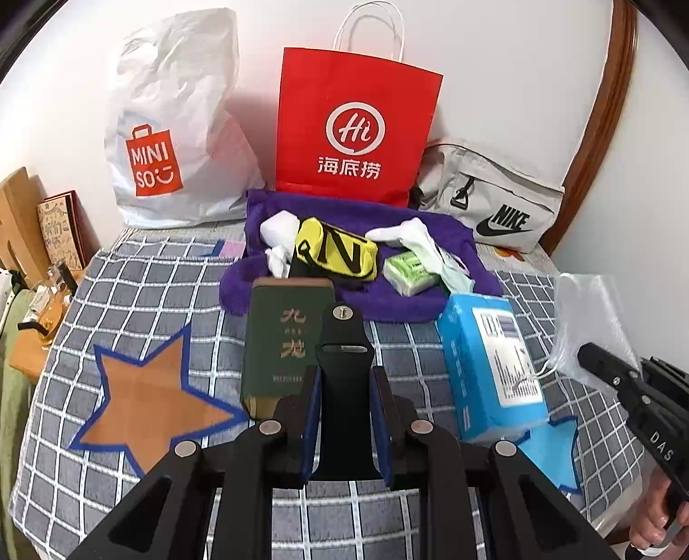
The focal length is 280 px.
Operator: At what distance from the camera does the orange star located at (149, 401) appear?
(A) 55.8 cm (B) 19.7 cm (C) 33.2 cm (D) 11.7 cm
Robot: (B) 19.7 cm
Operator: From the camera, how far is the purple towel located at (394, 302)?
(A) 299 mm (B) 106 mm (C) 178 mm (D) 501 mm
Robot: (A) 299 mm
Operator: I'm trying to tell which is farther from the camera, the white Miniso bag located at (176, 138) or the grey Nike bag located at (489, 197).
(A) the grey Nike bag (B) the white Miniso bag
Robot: (A) the grey Nike bag
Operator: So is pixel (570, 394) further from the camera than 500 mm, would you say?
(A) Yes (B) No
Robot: (B) No
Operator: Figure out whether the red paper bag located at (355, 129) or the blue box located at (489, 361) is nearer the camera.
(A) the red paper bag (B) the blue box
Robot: (B) the blue box
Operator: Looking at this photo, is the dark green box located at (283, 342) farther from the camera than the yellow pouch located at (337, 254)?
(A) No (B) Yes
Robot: (A) No
